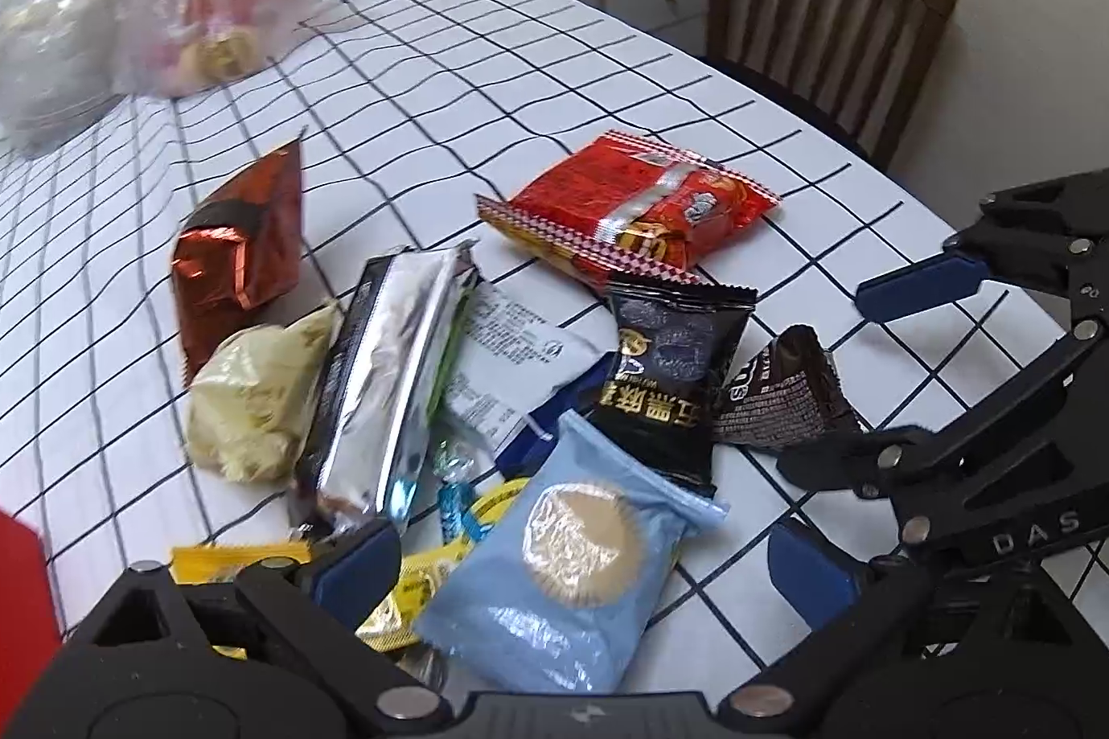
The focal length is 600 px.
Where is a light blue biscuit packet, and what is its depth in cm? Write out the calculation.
Location: (569, 570)
Edge pixels: (497, 524), (646, 620)
Apparent span = √((646 − 497)² + (620 − 524)²) = 177 px
True span ≈ 5.1 cm
Distance = focal length × true span / apparent span = 600 × 5.1 / 177 = 17.3 cm
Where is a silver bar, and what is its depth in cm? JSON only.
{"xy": [388, 377], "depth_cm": 19.3}
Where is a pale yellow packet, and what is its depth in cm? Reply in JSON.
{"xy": [256, 401], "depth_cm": 18.0}
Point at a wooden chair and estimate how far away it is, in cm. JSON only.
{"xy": [827, 15], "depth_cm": 77.8}
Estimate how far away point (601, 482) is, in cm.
17.2
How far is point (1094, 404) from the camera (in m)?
0.096
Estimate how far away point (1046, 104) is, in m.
0.578
